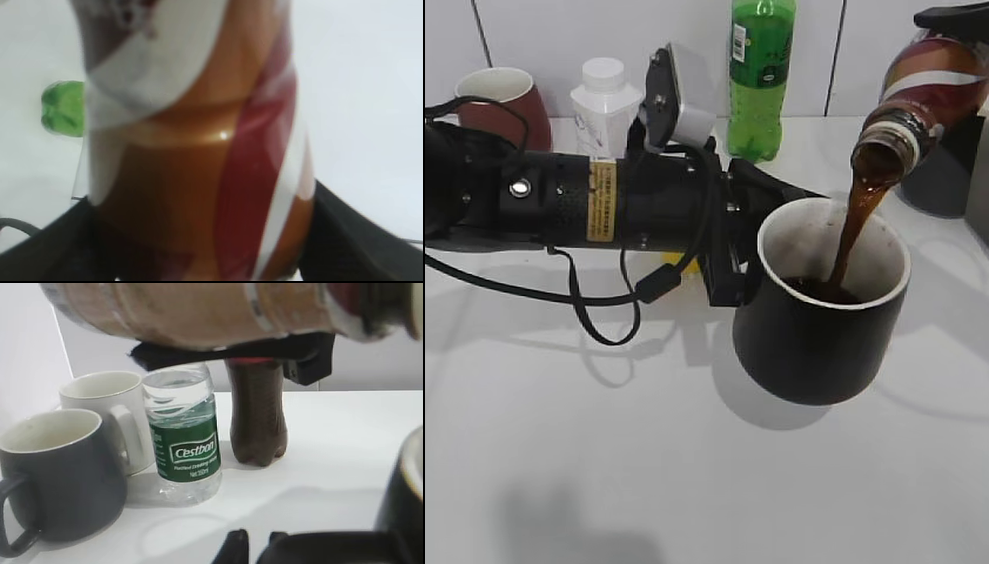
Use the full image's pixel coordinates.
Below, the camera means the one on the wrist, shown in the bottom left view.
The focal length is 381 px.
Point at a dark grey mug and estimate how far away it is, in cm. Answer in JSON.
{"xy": [57, 477], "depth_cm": 27.9}
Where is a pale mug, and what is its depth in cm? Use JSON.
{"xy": [100, 407], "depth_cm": 35.0}
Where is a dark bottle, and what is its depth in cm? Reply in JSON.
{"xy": [256, 415], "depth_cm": 37.0}
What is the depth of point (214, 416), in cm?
32.8
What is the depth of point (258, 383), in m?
0.350
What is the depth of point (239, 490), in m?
0.362
